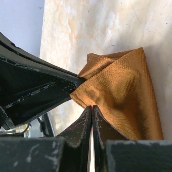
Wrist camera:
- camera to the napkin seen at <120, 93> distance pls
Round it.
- 13 cm
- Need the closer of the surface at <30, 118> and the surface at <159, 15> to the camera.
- The surface at <159, 15>
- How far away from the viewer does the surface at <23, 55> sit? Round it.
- 14 cm
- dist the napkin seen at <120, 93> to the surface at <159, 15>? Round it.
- 7 cm
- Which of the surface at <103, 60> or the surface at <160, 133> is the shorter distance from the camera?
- The surface at <160, 133>
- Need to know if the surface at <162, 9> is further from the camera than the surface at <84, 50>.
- Nope
